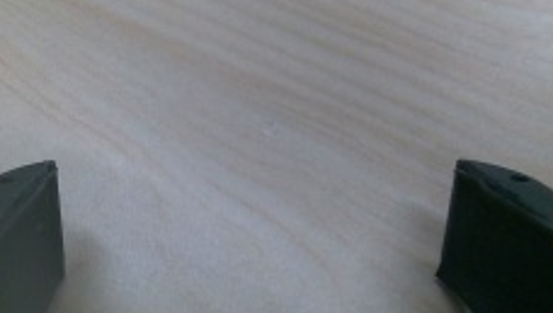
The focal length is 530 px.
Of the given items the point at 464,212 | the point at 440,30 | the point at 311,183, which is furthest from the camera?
the point at 440,30

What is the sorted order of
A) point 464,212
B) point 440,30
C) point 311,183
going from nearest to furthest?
1. point 464,212
2. point 311,183
3. point 440,30

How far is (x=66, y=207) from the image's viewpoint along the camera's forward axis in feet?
0.350

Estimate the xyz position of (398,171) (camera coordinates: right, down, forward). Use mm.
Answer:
(26, 3, 117)

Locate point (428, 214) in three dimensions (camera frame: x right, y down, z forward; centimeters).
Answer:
(3.1, 1.2, 11.4)

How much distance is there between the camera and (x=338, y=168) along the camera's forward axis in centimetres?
11.7

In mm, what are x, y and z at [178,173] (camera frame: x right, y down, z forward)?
(-21, 4, 113)

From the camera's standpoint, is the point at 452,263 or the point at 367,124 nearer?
the point at 452,263

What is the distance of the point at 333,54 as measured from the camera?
0.131 m

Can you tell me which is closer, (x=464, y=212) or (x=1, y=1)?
(x=464, y=212)

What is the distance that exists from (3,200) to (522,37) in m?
0.124

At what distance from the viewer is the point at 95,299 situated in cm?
9.9

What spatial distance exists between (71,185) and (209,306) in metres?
0.040

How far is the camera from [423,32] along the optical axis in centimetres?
13.6

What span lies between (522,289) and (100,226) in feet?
0.247

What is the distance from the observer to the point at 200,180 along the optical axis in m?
0.112

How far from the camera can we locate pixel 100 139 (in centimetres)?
11.5

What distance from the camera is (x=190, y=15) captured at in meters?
0.133

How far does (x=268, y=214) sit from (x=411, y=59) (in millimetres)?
54

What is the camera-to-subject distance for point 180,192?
11.1 cm

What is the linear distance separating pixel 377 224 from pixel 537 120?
0.046 metres

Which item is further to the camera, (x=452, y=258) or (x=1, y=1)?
(x=1, y=1)

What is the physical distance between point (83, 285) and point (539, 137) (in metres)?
0.103
